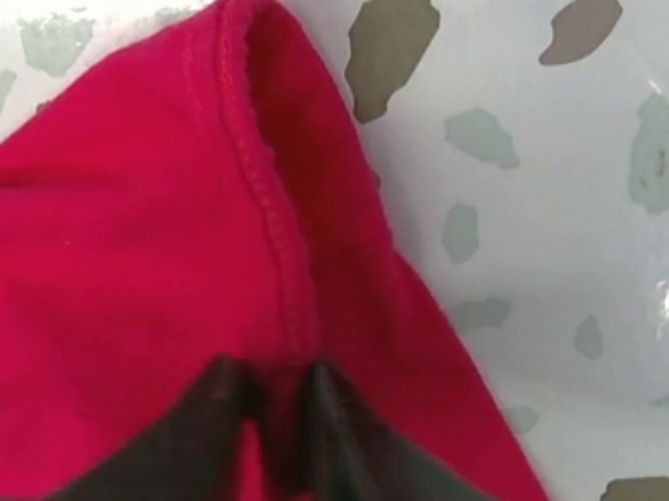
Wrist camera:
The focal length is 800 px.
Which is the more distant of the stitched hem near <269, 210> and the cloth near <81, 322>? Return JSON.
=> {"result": "cloth"}
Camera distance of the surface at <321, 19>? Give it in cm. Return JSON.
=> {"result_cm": 14.5}
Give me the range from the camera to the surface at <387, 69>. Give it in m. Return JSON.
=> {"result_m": 0.145}
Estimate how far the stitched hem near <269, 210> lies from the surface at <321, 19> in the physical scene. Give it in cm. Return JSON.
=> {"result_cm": 3.7}
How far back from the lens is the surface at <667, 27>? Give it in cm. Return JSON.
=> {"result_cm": 13.1}
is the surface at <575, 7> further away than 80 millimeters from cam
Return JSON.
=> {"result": true}
